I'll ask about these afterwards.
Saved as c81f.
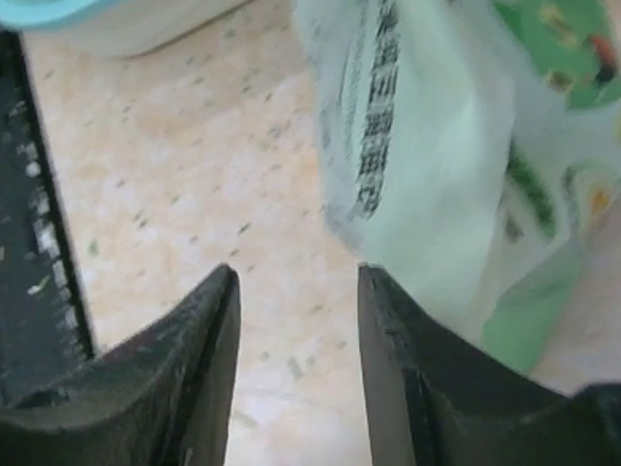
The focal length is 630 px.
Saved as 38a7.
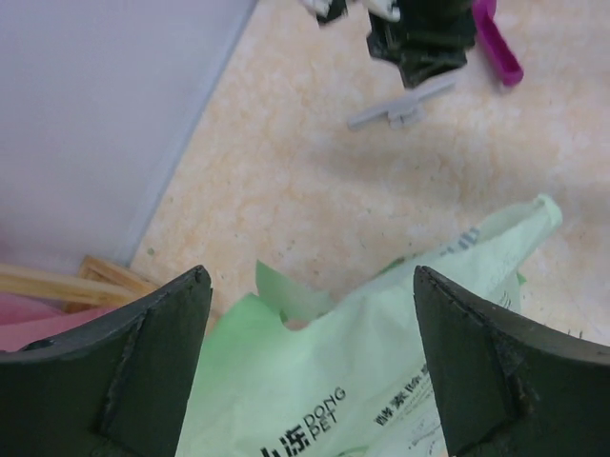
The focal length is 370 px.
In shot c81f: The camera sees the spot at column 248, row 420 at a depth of 36.9 centimeters.
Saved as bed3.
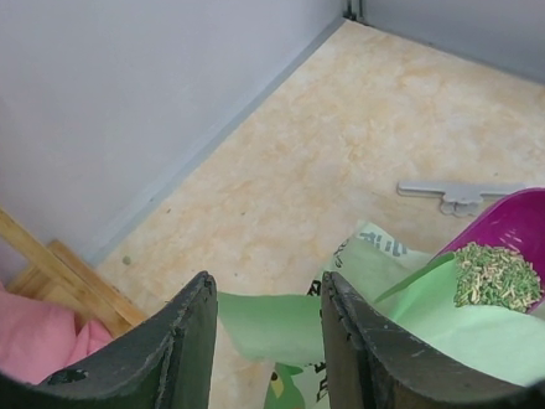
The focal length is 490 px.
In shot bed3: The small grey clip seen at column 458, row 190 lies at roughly 59.5 centimeters from the camera.
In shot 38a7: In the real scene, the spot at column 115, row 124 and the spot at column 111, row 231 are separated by 16.6 centimeters, point to point.
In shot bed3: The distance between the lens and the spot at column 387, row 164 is 64.5 centimeters.
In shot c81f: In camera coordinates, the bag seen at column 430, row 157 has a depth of 17.8 centimeters.
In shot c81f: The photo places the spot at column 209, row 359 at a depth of 10.2 centimeters.
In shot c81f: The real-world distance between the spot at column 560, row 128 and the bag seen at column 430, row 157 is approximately 10.3 centimeters.
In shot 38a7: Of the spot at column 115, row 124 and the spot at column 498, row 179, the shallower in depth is the spot at column 498, row 179.
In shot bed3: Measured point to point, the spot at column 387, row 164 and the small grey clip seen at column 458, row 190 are 9.8 centimeters apart.
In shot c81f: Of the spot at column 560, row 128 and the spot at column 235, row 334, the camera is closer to the spot at column 235, row 334.
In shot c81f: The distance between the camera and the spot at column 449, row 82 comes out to 17.6 centimeters.
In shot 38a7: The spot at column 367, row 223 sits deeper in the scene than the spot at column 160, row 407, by 37.6 centimeters.
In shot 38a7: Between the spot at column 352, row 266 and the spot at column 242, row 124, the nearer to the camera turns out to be the spot at column 352, row 266.
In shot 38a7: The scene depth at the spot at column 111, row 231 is 58.1 centimeters.
